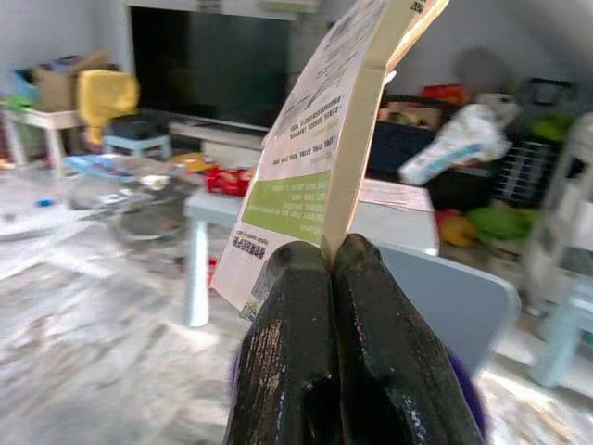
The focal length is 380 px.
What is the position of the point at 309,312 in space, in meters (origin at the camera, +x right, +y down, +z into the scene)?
(0.002, 0.016, 0.066)

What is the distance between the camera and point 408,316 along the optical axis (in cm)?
6.6

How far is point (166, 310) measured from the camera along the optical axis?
1285 mm

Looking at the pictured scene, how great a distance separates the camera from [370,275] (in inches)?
2.95

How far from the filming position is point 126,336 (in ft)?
3.82

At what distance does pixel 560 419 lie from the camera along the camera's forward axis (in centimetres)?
105.5

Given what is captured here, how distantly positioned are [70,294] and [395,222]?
112.4cm

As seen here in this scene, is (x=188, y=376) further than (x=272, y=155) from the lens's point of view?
Yes

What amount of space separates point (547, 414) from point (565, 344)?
8.16 inches

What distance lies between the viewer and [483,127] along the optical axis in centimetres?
141.4

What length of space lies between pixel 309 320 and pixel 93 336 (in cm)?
130.3

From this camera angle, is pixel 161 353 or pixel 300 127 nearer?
pixel 300 127

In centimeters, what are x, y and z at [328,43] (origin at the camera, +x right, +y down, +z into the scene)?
(1.3, -8.1, 17.2)

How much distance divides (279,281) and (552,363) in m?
1.36

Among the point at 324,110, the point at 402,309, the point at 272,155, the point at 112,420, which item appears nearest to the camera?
the point at 402,309

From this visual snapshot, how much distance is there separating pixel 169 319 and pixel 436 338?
130.3 centimetres

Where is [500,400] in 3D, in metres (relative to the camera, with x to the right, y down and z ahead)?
(0.587, 0.522, 1.091)

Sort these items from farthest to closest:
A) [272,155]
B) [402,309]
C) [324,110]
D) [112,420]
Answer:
[112,420]
[272,155]
[324,110]
[402,309]

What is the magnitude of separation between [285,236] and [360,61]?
0.198ft

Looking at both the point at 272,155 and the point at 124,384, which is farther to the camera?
the point at 124,384

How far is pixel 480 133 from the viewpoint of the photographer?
141.5cm

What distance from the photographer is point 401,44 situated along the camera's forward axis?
97mm

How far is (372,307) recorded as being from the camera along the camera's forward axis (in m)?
0.07
